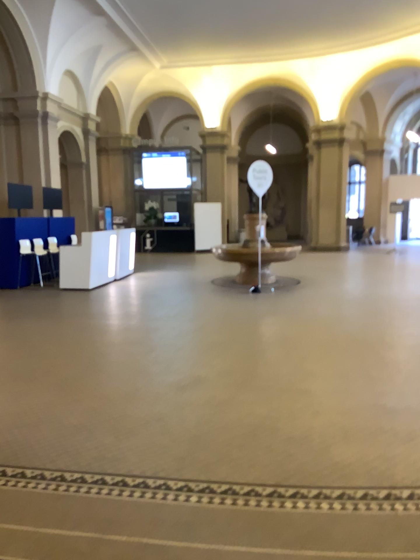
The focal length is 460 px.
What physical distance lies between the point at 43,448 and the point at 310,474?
1694 mm

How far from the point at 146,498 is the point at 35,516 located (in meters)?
0.56

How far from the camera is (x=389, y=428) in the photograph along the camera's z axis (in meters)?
3.23

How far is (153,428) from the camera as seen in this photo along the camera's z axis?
10.6 ft

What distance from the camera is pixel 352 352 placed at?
4.91 metres

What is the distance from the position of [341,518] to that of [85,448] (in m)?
1.62

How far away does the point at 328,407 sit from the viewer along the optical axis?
142 inches

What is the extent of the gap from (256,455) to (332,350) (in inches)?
93.2

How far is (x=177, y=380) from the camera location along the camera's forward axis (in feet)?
13.7

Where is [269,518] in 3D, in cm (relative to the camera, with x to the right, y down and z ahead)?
(30, 122, 229)

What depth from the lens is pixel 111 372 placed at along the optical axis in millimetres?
4395

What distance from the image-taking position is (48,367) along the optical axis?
178 inches

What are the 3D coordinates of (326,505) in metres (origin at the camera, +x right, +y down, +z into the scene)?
(0.61, 1.21, 2.39)

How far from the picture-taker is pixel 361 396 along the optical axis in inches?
150

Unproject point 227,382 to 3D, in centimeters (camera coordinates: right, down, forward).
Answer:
(16, 98, 412)

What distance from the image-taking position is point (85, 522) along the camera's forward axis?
2.26m
